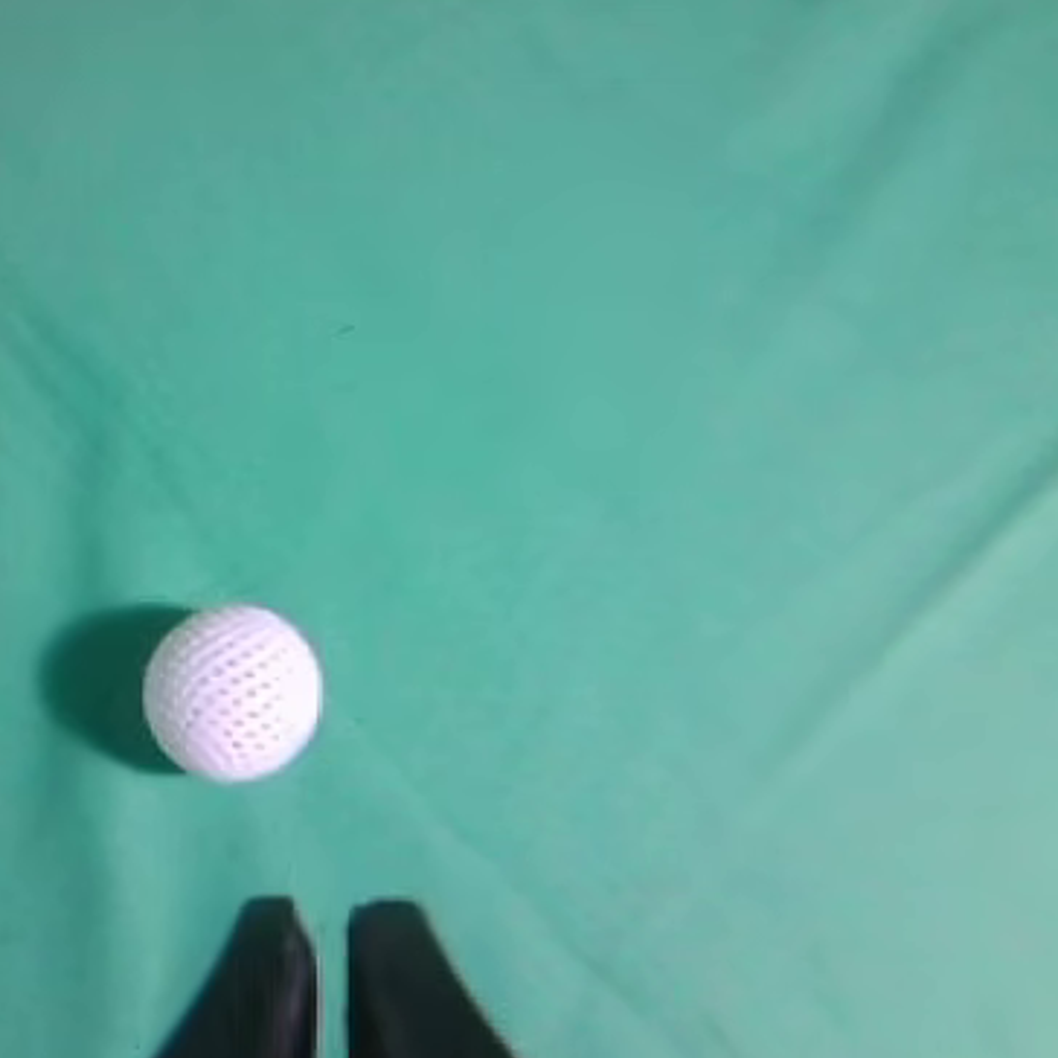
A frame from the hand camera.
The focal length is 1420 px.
<question>To pick up the white dimpled ball located at (231, 681), how wide is it across?</question>
<answer>The white dimpled ball located at (231, 681): about 4.1 centimeters.</answer>
<question>Camera-to-white dimpled ball located at (231, 681) range?</question>
<answer>Depth: 32.6 centimeters.</answer>
